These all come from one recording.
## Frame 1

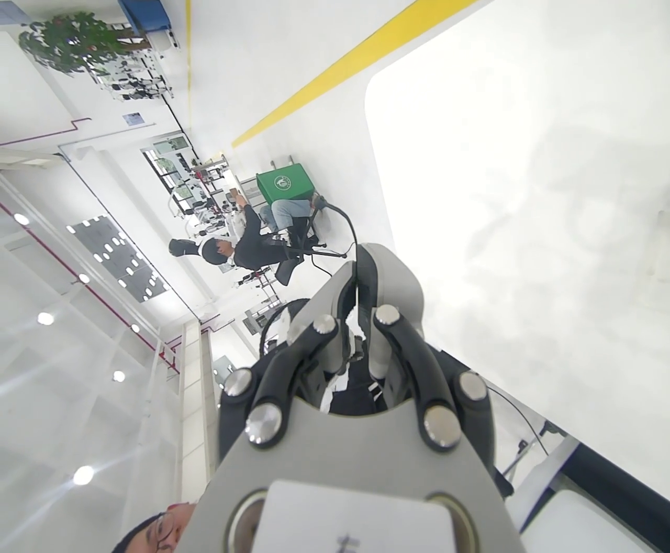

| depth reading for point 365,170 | 1.53 m |
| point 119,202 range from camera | 5.53 m |
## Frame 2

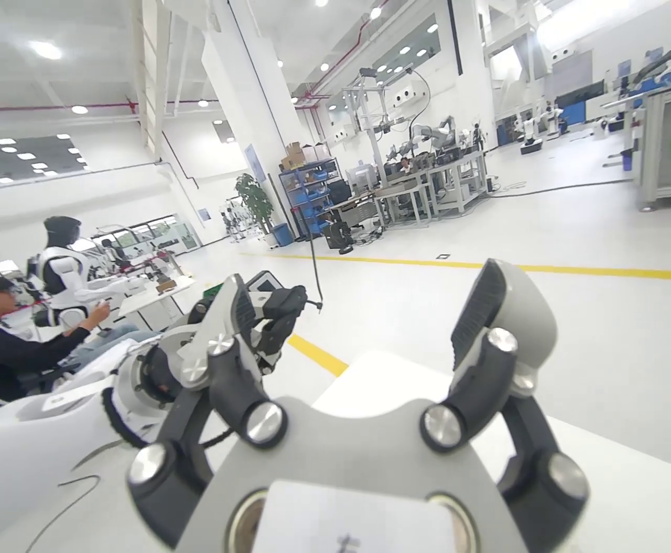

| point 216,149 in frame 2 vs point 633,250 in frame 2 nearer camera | point 633,250 in frame 2 |
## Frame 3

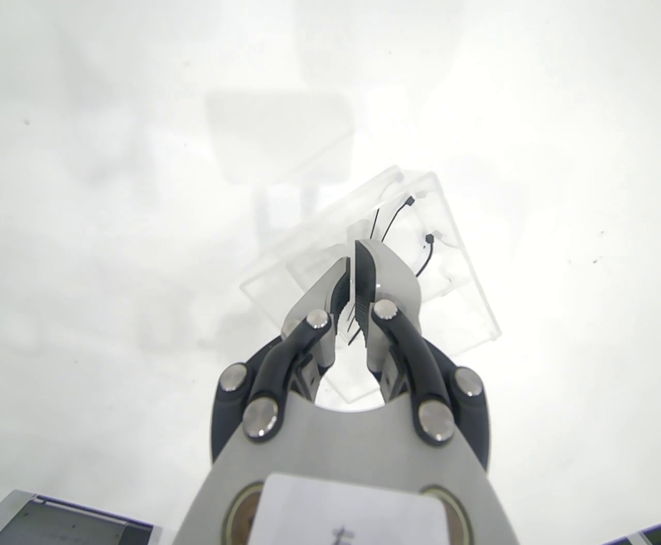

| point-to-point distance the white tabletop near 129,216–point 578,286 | 0.28 m |
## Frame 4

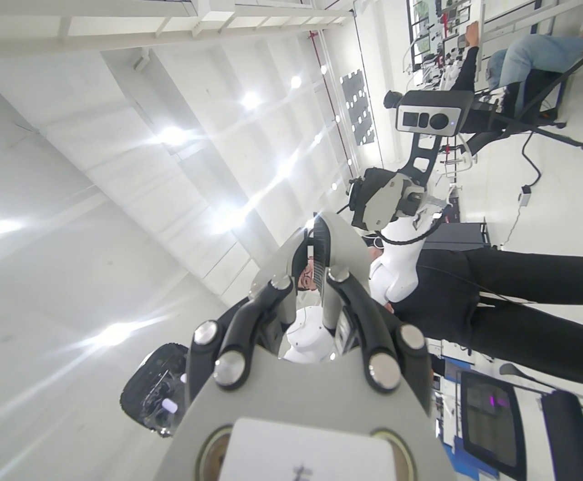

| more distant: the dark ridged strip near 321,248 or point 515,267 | point 515,267 |
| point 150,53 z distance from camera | 2.87 m |
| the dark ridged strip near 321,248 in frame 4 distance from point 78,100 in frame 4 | 3.50 m |
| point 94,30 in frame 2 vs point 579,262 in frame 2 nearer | point 579,262 in frame 2 |
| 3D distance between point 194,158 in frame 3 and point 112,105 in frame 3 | 0.04 m |
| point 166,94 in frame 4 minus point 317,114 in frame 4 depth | -2.13 m |
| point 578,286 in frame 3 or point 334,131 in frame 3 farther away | point 578,286 in frame 3 |
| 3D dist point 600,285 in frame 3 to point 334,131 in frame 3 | 0.20 m |
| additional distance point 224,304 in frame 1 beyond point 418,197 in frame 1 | 6.25 m |
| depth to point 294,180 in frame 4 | 4.76 m |
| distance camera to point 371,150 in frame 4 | 6.37 m |
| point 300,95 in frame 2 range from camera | 7.04 m |
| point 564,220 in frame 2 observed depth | 2.36 m |
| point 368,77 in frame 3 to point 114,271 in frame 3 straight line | 0.17 m |
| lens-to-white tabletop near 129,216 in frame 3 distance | 0.12 m |
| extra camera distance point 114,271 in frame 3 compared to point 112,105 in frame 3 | 0.03 m |
